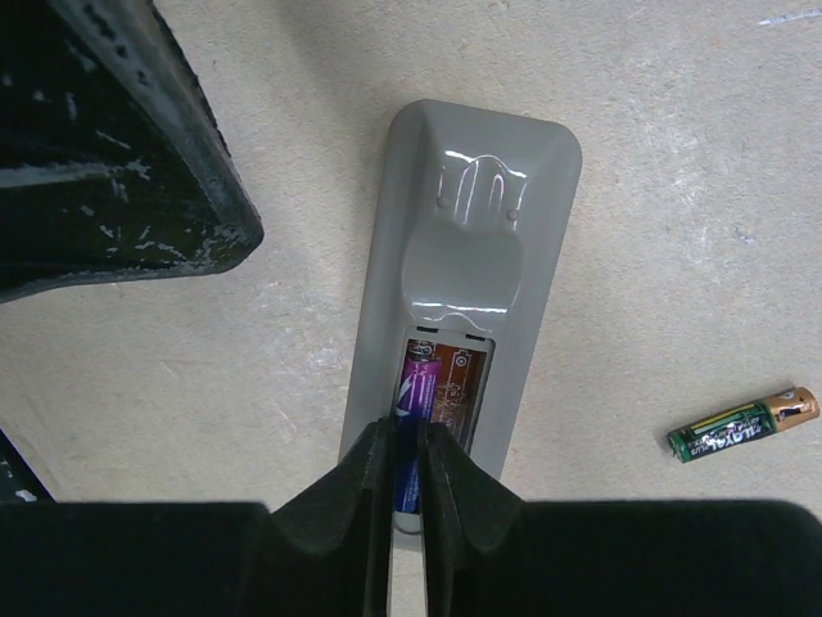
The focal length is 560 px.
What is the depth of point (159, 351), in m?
0.172
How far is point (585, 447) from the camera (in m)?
0.180
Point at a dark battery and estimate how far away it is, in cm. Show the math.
Location: (773, 414)
Endpoints: (672, 448), (816, 400)
Apparent size = sqrt((816 - 672)^2 + (448 - 400)^2) = 152 px
Physical size: about 4.4 cm
Depth = focal length * physical size / apparent size = 560 * 4.4 / 152 = 16.2 cm
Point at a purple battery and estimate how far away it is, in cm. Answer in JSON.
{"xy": [418, 391], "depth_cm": 14.7}
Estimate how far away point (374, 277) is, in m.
0.147
